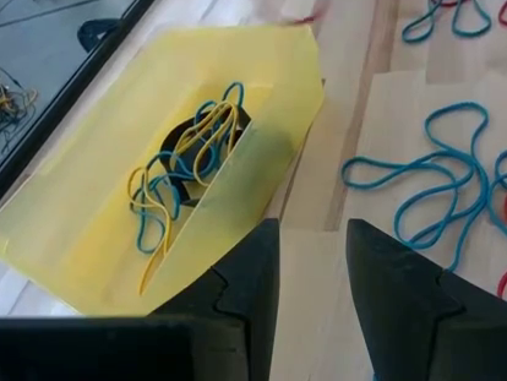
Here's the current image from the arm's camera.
How far does the translucent yellow bin seen at (60,232) lie from the point of view of this shot? In centimeters, please. Use a full sentence.
Answer:
The distance from the camera to the translucent yellow bin seen at (60,232) is 34.8 cm.
Which way should the end effector shift to line up with the translucent yellow bin seen at (60,232), left or right? Use a full sentence.
Answer:
The lateral correction needed for the translucent yellow bin seen at (60,232) is to the left.
